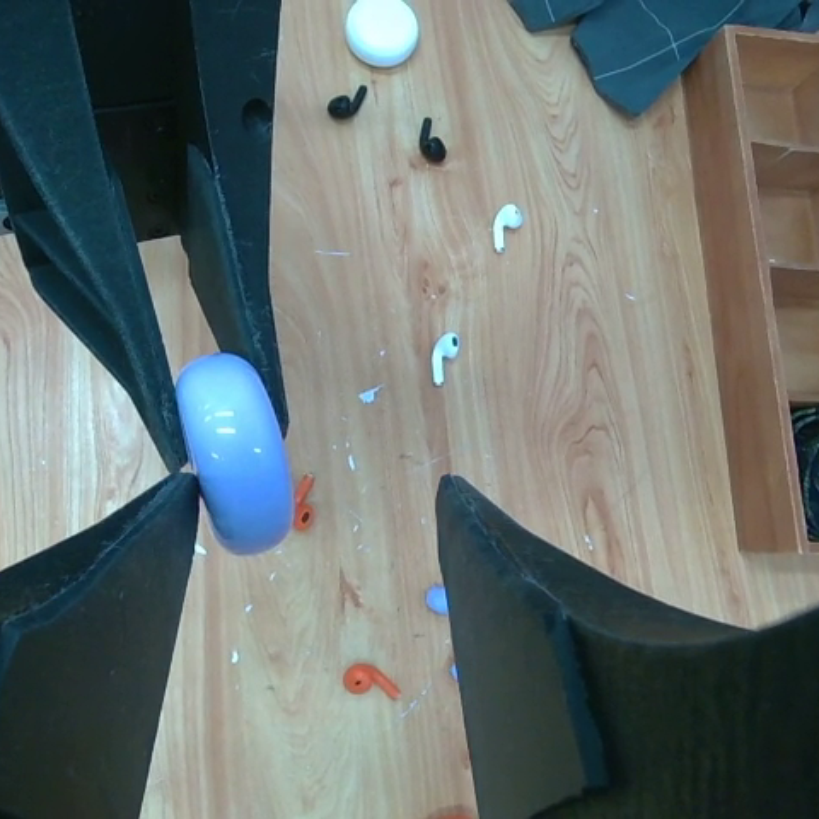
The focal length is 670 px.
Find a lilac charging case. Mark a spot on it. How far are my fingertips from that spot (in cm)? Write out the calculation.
Where the fingertips would meet: at (315, 492), depth ≈ 14.9 cm
Lilac charging case: at (226, 413), depth ≈ 14.5 cm
Ahead = object depth - fingertip depth = 14.5 - 14.9 = -0.4 cm
Right of the fingertips ≈ -1.9 cm
Down from the fingertips ≈ -1.8 cm
Straight-line distance = √(ahead² + right² + down²) = √((-0.4)² + (-1.9)² + (-1.8)²) = 2.6 cm
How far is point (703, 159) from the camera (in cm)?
45.7
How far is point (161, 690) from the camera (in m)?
0.12
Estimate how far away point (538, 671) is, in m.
0.07
